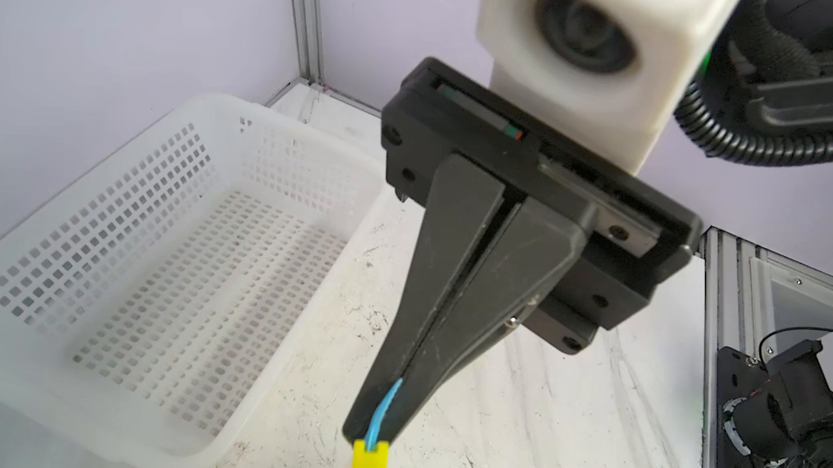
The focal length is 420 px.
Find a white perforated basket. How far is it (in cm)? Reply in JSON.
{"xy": [128, 320], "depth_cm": 43.7}
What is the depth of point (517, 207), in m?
0.119
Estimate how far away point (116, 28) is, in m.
0.428
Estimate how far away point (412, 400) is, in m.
0.110
